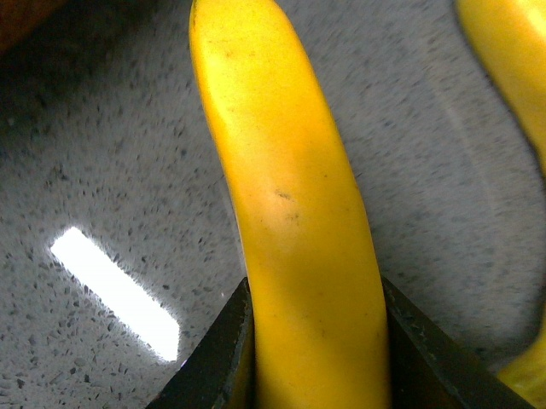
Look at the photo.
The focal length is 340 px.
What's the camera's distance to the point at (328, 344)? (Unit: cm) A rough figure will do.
Approximately 7 cm
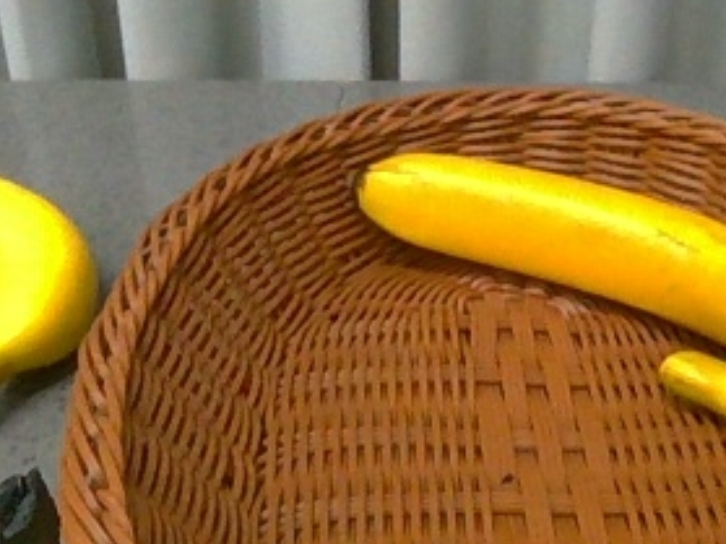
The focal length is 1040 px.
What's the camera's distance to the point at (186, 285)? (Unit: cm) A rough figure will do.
Approximately 34 cm
